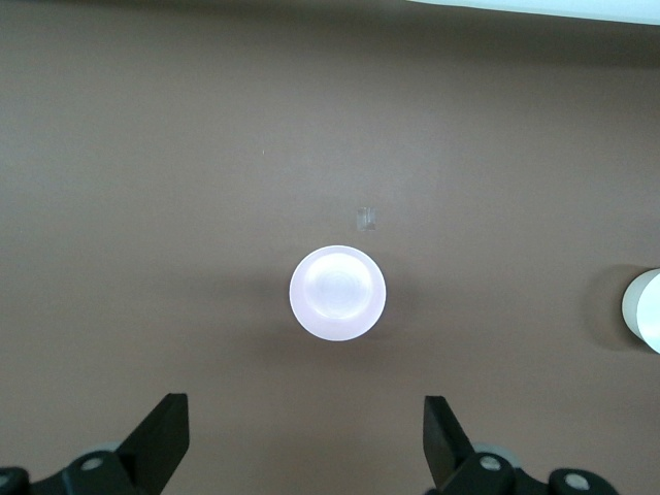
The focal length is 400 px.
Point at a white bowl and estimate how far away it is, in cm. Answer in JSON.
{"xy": [337, 283], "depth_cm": 53.6}
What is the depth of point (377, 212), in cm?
52.9
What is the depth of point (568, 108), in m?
0.51
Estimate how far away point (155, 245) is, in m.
0.54
